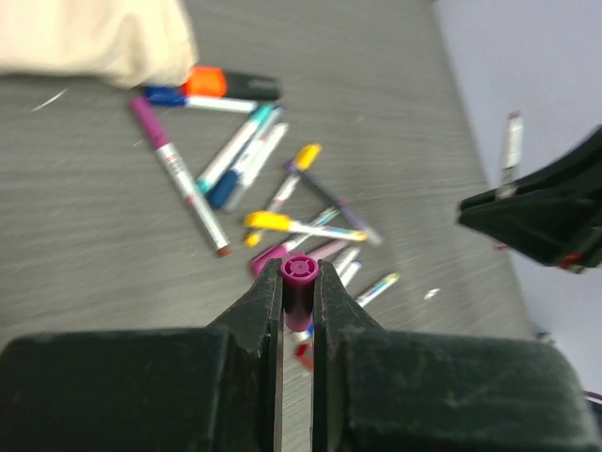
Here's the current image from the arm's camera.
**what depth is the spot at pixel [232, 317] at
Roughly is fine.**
9 centimetres

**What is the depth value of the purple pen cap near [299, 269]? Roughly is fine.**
12 centimetres

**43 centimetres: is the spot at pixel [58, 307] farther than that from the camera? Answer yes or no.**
No

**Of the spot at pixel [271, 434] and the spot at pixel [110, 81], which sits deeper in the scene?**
The spot at pixel [110, 81]

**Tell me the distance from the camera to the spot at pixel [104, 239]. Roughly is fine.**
25 centimetres

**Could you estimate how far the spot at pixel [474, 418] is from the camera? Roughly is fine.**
3 centimetres

